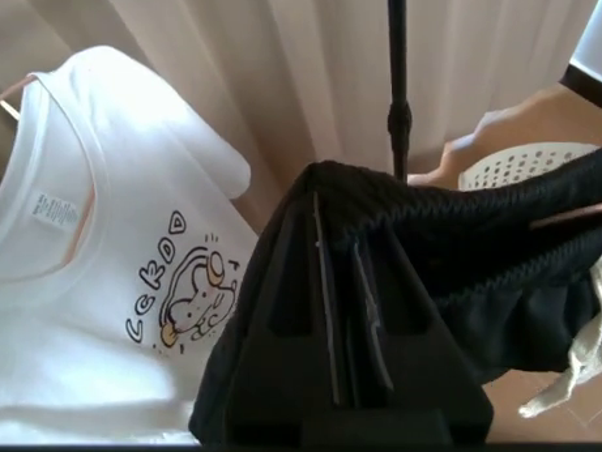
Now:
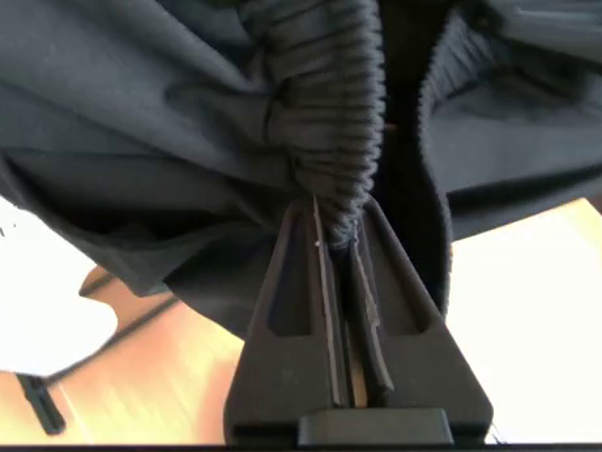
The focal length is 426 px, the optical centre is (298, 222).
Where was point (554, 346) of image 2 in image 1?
out of view
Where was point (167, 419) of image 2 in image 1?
out of view
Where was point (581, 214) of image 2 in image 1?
out of view
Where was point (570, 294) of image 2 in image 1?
out of view
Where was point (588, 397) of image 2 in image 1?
out of view
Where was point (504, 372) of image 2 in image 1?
out of view
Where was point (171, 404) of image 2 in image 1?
out of view
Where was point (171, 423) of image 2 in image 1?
out of view
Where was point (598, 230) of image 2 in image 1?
out of view
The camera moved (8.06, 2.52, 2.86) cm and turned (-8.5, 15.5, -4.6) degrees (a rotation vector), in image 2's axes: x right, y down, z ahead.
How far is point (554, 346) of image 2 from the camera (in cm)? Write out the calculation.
In image 1: out of view, so can't triangulate
Estimated depth: about 126.0 cm
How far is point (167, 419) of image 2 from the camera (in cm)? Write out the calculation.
In image 1: out of view, so can't triangulate
Estimated depth: about 110.6 cm
